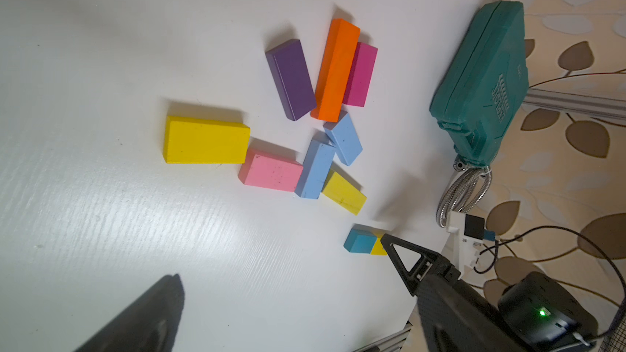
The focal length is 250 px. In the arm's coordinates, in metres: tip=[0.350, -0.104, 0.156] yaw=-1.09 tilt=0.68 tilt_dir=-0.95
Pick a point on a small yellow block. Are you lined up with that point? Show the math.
Small yellow block: pixel (200, 142)
Spot straight below the gripper: (191, 162)
Error right in the picture ≈ 0.005 m
Error up in the picture ≈ 0.020 m
Picture right, in the arm's axes = (cos(yaw), sin(yaw)) = (cos(-1.09), sin(-1.09)) = (0.462, -0.887)
Picture up, in the arm's axes = (-sin(yaw), cos(yaw)) = (0.887, 0.462)
Move = error right × picture right + error up × picture up = 0.005 × (0.462, -0.887) + 0.020 × (0.887, 0.462) = (0.020, 0.005) m
Target = tip + move = (0.350, -0.104) + (0.020, 0.005) = (0.370, -0.099) m
Distance to move = √(0.020² + 0.005²) = 0.021 m
Lined up (within 0.02 m)? 0.021 ≥ 0.02, so no
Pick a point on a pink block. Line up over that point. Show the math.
Pink block: pixel (364, 59)
Spot straight below the gripper: (191, 162)
Error right in the picture ≈ 0.175 m
Error up in the picture ≈ 0.068 m
Picture right, in the arm's axes = (cos(yaw), sin(yaw)) = (cos(-1.09), sin(-1.09)) = (0.462, -0.887)
Picture up, in the arm's axes = (-sin(yaw), cos(yaw)) = (0.887, 0.462)
Move = error right × picture right + error up × picture up = 0.175 × (0.462, -0.887) + 0.068 × (0.887, 0.462) = (0.141, -0.124) m
Target = tip + move = (0.350, -0.104) + (0.141, -0.124) = (0.491, -0.228) m
Distance to move = √(0.141² + (-0.124)²) = 0.188 m
Already lined up (within 0.02 m)? 0.188 ≥ 0.02, so no
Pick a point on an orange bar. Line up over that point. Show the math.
Orange bar: pixel (344, 33)
Spot straight below the gripper: (191, 162)
Error right in the picture ≈ 0.144 m
Error up in the picture ≈ 0.091 m
Picture right, in the arm's axes = (cos(yaw), sin(yaw)) = (cos(-1.09), sin(-1.09)) = (0.462, -0.887)
Picture up, in the arm's axes = (-sin(yaw), cos(yaw)) = (0.887, 0.462)
Move = error right × picture right + error up × picture up = 0.144 × (0.462, -0.887) + 0.091 × (0.887, 0.462) = (0.147, -0.086) m
Target = tip + move = (0.350, -0.104) + (0.147, -0.086) = (0.497, -0.190) m
Distance to move = √(0.147² + (-0.086)²) = 0.170 m
Already lined up (within 0.02 m)? 0.170 ≥ 0.02, so no
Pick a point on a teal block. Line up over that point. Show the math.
Teal block: pixel (361, 239)
Spot straight below the gripper: (191, 162)
Error right in the picture ≈ 0.210 m
Error up in the picture ≈ -0.172 m
Picture right, in the arm's axes = (cos(yaw), sin(yaw)) = (cos(-1.09), sin(-1.09)) = (0.462, -0.887)
Picture up, in the arm's axes = (-sin(yaw), cos(yaw)) = (0.887, 0.462)
Move = error right × picture right + error up × picture up = 0.210 × (0.462, -0.887) + (-0.172) × (0.887, 0.462) = (-0.056, -0.266) m
Target = tip + move = (0.350, -0.104) + (-0.056, -0.266) = (0.294, -0.370) m
Distance to move = √((-0.056)² + (-0.266)²) = 0.272 m
Already lined up (within 0.02 m)? 0.272 ≥ 0.02, so no
